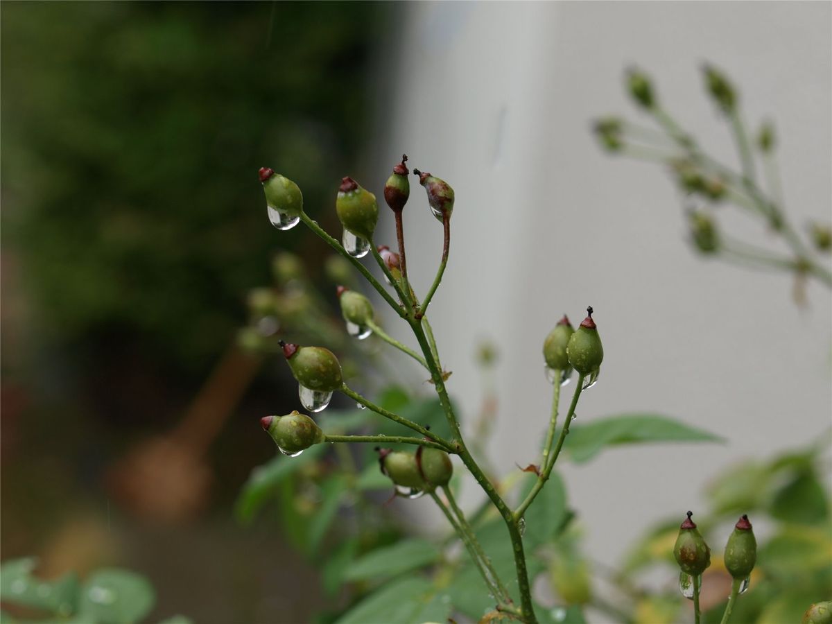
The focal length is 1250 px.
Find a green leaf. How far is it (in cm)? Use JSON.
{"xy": [628, 433], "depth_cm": 23.1}
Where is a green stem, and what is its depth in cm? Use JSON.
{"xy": [557, 446], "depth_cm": 16.7}
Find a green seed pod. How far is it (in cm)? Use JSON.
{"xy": [357, 209], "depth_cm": 16.7}
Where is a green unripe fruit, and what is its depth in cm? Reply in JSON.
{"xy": [586, 347], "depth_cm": 16.6}
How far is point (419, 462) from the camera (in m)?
0.179
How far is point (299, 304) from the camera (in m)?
0.318
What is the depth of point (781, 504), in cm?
31.5
